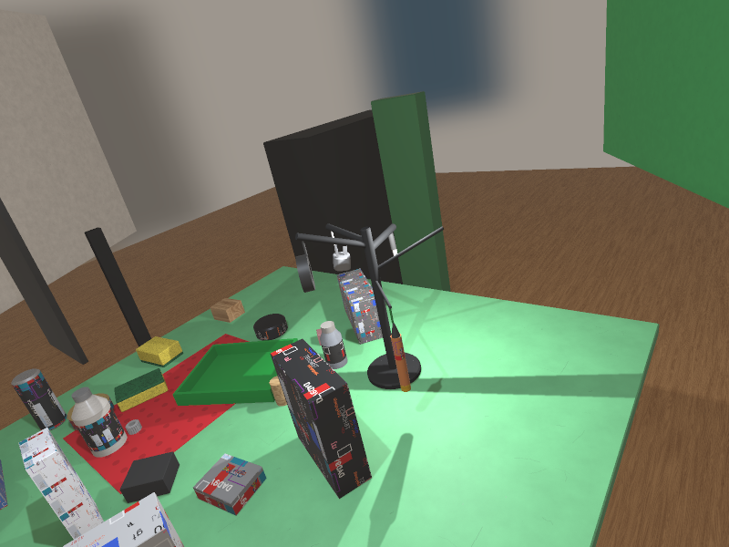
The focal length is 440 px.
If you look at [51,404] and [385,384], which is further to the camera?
[51,404]

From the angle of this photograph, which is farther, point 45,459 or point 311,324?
point 311,324

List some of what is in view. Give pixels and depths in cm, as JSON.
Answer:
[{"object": "sponge", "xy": [140, 389], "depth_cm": 98.8}, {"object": "marker", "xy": [400, 359], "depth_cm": 72.6}, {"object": "bottle", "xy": [97, 423], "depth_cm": 83.3}, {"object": "box", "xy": [150, 477], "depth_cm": 73.7}]

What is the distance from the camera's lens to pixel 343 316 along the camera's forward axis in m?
1.18

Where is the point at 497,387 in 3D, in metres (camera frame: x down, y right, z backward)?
(0.211, 0.245, -0.821)

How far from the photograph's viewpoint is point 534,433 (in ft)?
2.33

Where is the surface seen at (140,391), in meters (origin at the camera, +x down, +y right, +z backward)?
(0.262, -0.496, -0.986)

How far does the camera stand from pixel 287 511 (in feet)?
2.19

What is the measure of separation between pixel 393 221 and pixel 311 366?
57.94 inches

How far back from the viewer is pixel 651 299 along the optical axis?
2.19m

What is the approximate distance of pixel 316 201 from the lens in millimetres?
2115

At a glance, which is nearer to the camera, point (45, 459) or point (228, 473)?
point (45, 459)

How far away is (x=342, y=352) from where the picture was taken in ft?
3.17

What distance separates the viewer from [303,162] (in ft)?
6.73

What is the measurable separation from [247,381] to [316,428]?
1.374 ft

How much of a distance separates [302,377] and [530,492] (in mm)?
357

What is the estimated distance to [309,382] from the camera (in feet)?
2.09

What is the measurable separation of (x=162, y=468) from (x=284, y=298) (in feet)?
2.17
